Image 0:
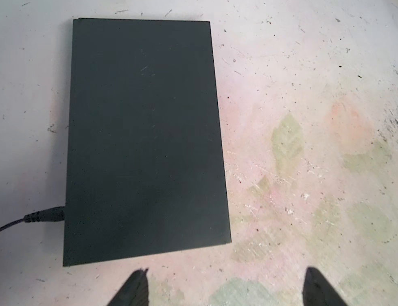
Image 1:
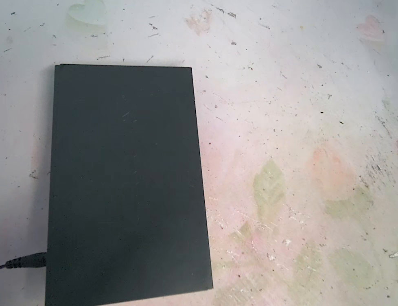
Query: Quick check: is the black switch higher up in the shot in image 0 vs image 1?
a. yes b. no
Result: a.
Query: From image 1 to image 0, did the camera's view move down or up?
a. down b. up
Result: a.
